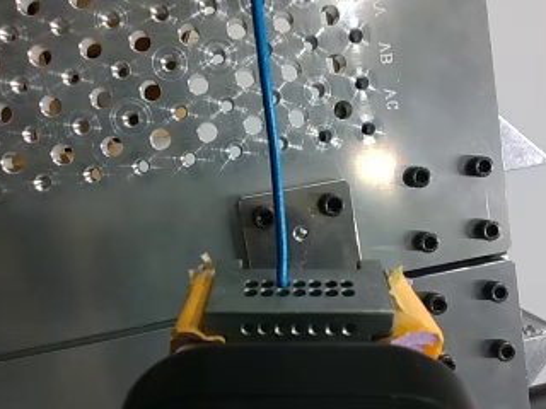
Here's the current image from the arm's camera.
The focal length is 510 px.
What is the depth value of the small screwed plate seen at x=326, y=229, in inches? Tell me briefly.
Measured from the camera, the small screwed plate seen at x=326, y=229 is 8.9 inches away.

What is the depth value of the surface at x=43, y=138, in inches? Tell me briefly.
Measured from the camera, the surface at x=43, y=138 is 8.5 inches away.

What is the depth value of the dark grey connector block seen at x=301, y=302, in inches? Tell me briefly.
Measured from the camera, the dark grey connector block seen at x=301, y=302 is 4.4 inches away.

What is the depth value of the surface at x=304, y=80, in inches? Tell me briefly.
Measured from the camera, the surface at x=304, y=80 is 8.8 inches away.

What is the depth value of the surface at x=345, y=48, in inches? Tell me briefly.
Measured from the camera, the surface at x=345, y=48 is 8.8 inches away.

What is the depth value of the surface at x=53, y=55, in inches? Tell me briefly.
Measured from the camera, the surface at x=53, y=55 is 8.4 inches away.

